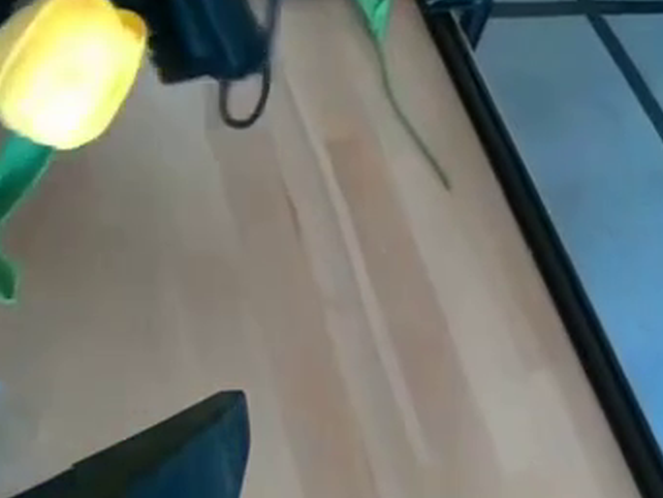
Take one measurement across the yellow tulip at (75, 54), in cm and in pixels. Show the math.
Physical span ≈ 4.4 cm
Endpoints: (5, 125), (120, 10)
Apparent span = sqrt((120 - 5)^2 + (125 - 10)^2) = 163 px
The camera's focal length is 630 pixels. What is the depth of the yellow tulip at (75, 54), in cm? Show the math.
Depth = focal length * physical span / apparent span = 630 * 4.4 / 163 = 17.0 cm
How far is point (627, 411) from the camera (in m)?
0.48
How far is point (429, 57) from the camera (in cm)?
62.3
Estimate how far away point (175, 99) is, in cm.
52.9
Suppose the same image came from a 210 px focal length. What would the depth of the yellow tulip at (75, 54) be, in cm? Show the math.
Depth = focal length * physical span / apparent span = 210 * 4.4 / 163 = 5.7 cm
